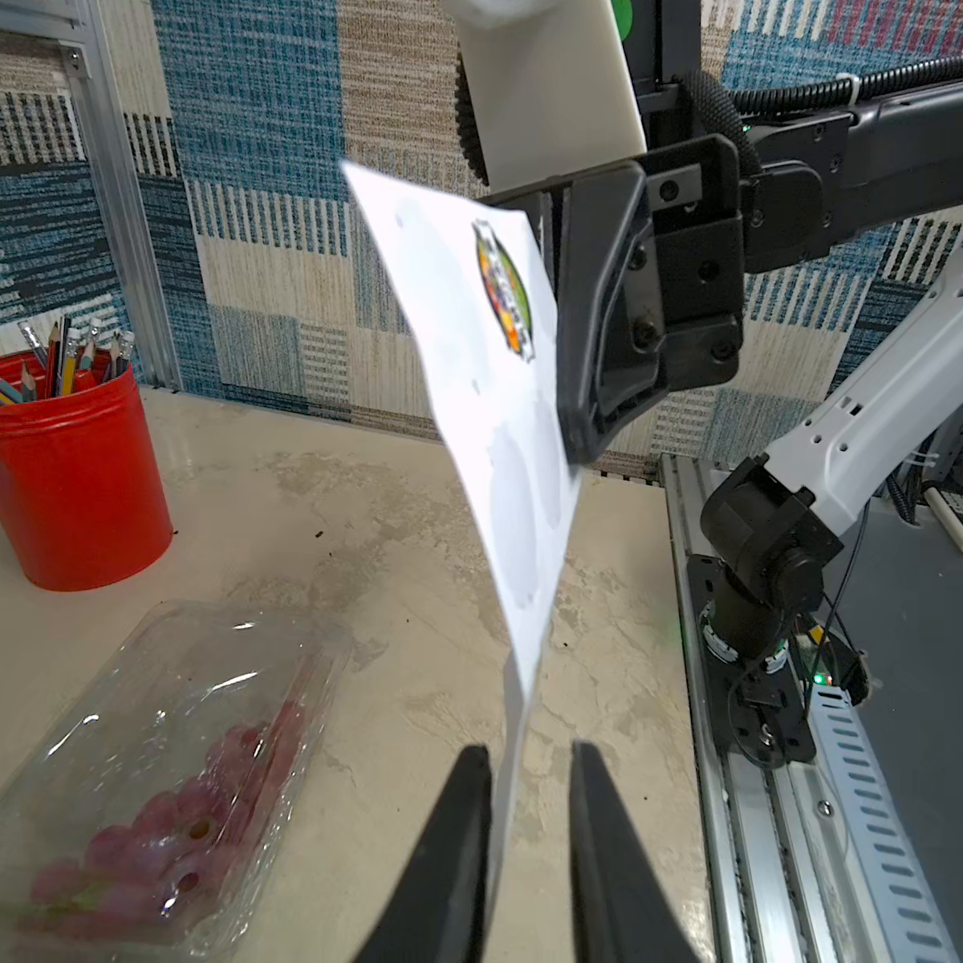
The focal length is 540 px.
Could you work out how far sideways the hand has to go to line up with the red pencil cup located at 59,456, in cm? Count left as positive.
Answer:
+33.6
Can you tell me the distance from the gripper's fingers to the white sticker sheet located at 456,249, in cm?
Answer:
8.2
How far in the gripper's pointing direction does the red pencil cup located at 59,456 lie beyond the fingertips, in cm?
Answer:
28.2
